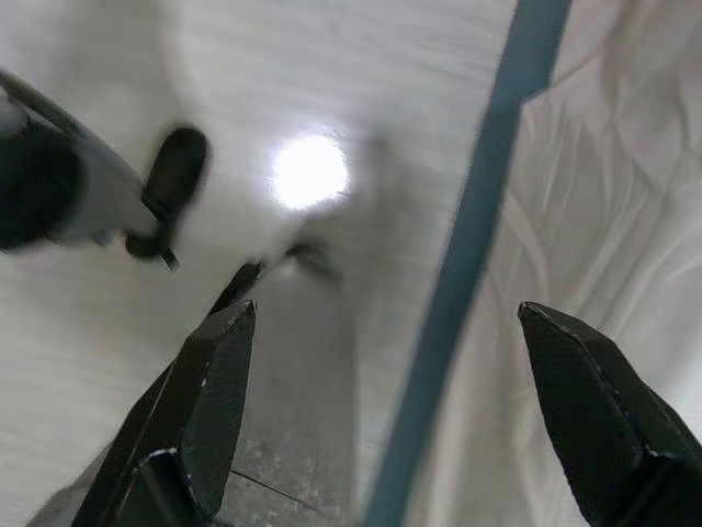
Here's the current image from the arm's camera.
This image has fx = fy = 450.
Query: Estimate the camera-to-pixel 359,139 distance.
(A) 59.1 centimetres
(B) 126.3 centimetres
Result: (A)
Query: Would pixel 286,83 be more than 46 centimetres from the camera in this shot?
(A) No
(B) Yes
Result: (B)
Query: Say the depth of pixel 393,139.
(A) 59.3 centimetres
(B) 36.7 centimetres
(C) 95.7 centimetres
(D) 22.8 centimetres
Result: (A)
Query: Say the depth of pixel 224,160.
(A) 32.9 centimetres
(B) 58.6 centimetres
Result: (B)
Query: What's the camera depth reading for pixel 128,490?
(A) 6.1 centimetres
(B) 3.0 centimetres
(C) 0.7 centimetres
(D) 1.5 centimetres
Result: (A)
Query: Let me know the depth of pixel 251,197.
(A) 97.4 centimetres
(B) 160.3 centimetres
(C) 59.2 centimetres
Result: (C)
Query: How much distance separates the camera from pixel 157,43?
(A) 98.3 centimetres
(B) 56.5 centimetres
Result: (B)
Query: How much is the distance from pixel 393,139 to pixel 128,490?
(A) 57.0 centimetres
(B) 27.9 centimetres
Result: (A)
